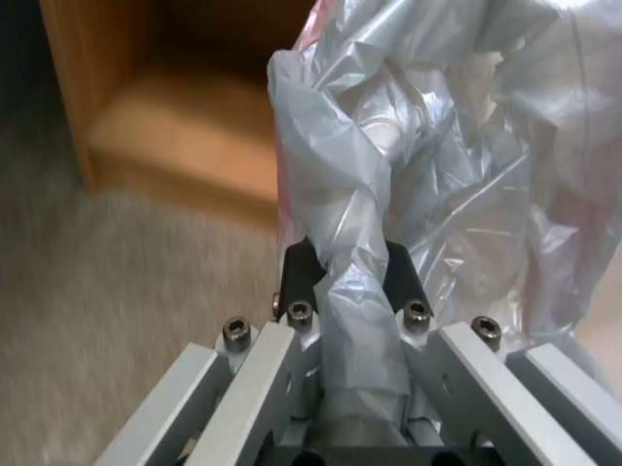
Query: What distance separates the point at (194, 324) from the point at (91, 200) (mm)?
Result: They're about 192 mm apart.
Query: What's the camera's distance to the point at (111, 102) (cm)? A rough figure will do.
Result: Depth: 42 cm.
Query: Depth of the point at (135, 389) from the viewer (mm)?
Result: Roughly 322 mm from the viewpoint.
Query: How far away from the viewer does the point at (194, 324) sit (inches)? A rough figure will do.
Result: That's 15 in.
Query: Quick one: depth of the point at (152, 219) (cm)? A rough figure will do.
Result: It's 42 cm away.
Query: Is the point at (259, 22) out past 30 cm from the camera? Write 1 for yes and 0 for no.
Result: 1
